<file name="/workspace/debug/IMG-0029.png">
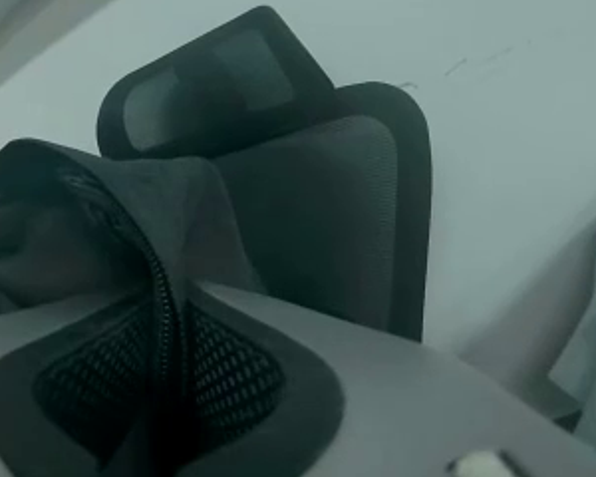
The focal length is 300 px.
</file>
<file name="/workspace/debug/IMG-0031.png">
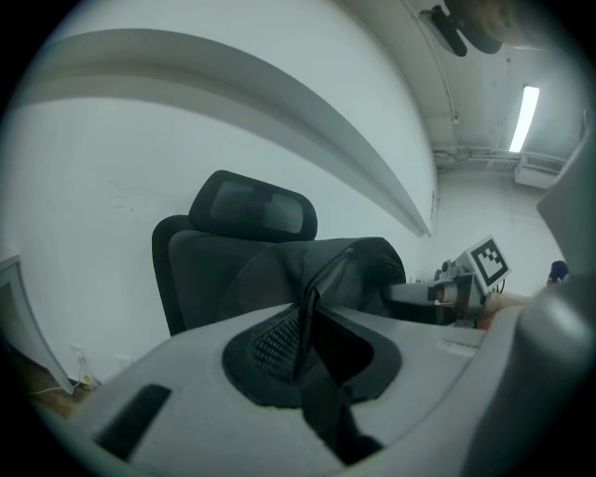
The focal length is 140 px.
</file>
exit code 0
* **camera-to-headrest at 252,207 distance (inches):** 16
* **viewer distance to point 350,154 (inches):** 25
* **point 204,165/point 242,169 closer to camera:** point 204,165
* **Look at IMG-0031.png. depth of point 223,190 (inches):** 13
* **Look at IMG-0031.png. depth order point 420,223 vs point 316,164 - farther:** point 420,223
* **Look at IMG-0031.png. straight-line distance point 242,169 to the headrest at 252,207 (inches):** 6
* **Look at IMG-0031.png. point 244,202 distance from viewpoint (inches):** 15
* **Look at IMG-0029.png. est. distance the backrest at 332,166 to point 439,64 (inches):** 9
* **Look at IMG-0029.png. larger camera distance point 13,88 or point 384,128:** point 13,88
